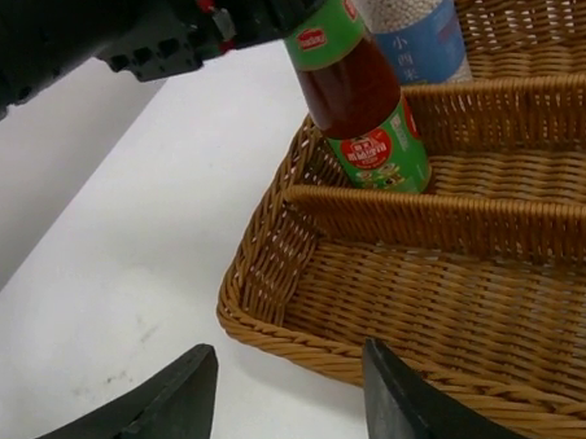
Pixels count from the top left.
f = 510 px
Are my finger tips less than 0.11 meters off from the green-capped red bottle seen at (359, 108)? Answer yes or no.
No.
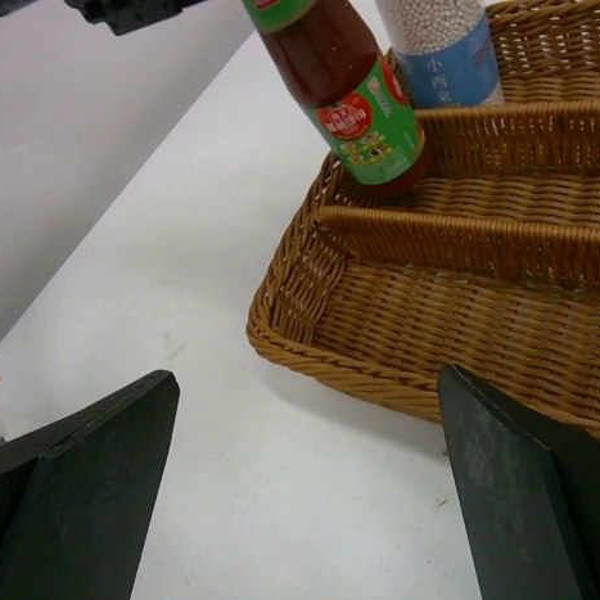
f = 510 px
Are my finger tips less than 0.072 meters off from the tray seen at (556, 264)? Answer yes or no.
No.
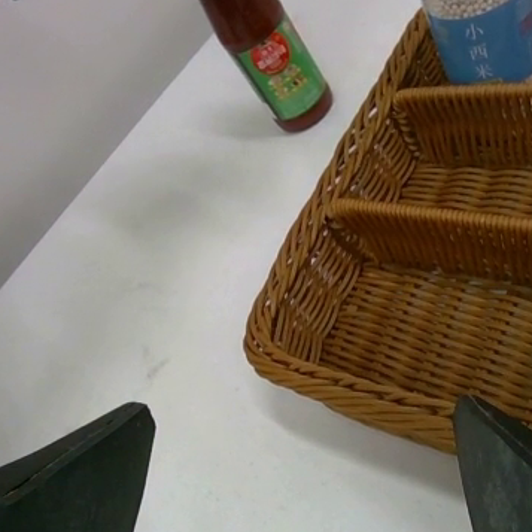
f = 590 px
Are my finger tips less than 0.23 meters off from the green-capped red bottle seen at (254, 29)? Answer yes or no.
No.
